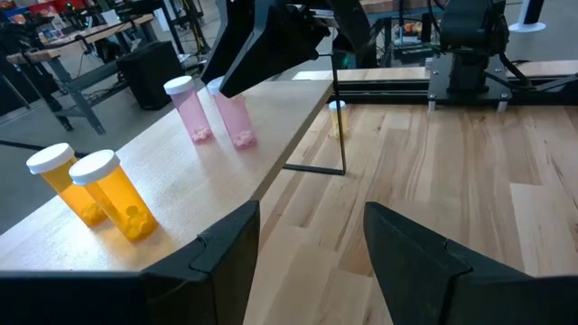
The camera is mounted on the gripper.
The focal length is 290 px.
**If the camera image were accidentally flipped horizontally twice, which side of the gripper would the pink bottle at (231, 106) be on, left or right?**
left

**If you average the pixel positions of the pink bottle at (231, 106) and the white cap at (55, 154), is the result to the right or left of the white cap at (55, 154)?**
right

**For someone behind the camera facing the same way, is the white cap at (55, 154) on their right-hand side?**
no

